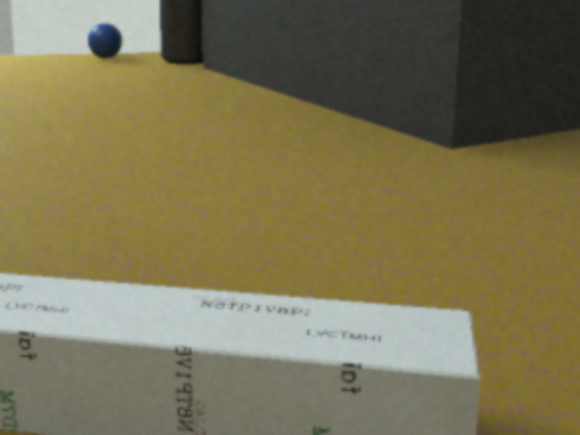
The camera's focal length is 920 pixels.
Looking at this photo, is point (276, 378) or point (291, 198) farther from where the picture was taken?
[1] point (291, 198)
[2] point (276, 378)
1
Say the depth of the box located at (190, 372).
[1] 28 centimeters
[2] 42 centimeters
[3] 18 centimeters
1
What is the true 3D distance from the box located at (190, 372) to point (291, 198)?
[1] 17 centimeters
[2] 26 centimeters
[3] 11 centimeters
2
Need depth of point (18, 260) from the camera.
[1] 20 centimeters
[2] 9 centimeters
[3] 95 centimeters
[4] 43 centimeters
4
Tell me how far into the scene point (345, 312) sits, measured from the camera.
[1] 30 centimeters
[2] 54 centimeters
1
